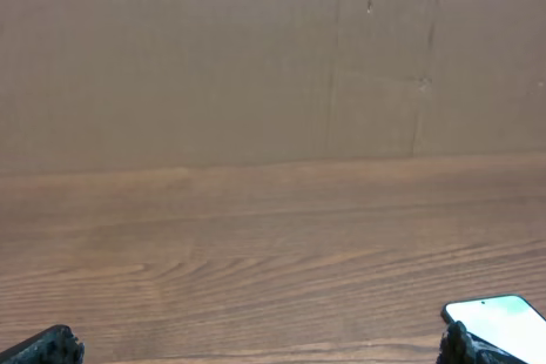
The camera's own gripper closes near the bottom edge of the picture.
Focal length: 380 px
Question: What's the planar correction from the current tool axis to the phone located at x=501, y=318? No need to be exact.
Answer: 20 cm right, then 15 cm down

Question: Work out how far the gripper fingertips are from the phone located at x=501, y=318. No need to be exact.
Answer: 30 cm

